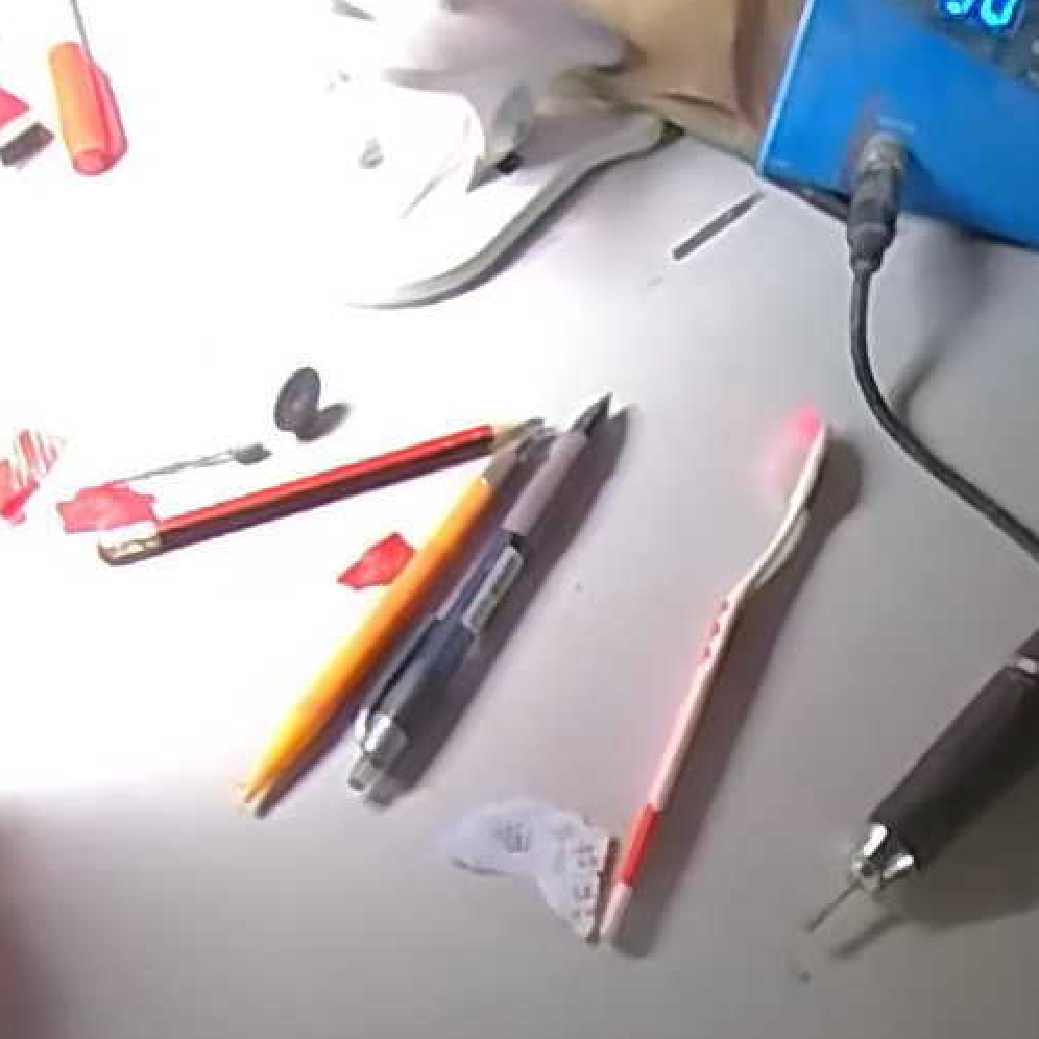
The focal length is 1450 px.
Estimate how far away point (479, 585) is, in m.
0.397
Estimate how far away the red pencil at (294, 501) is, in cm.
41.2
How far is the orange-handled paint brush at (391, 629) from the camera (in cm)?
39.8
